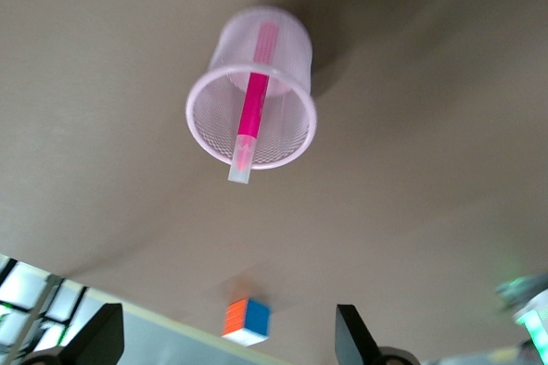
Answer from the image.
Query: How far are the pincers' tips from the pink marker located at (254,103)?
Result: 15.4 centimetres
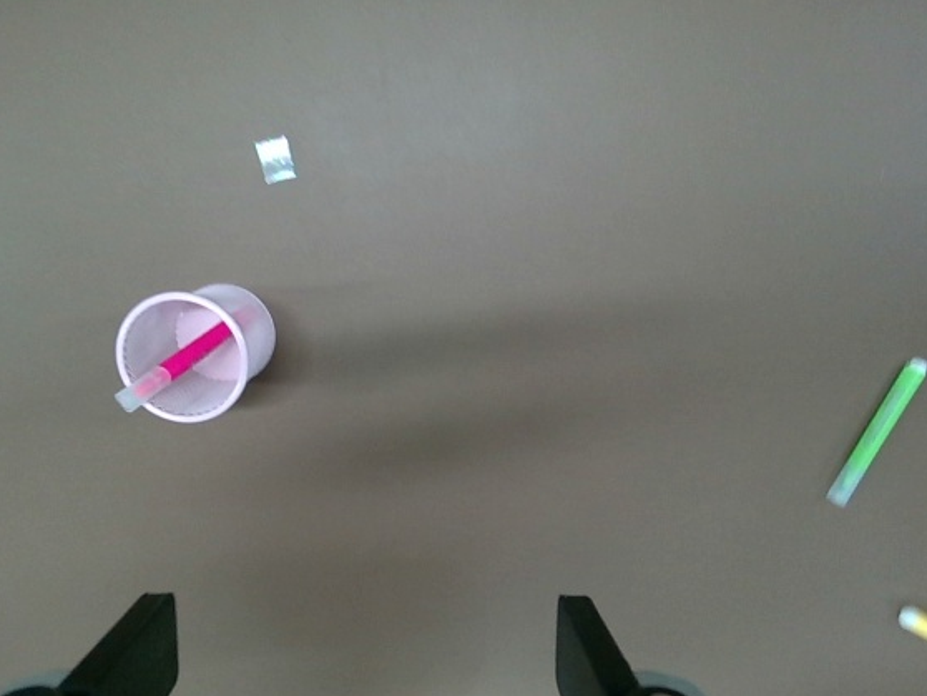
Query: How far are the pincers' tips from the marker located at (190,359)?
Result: 33.0 centimetres
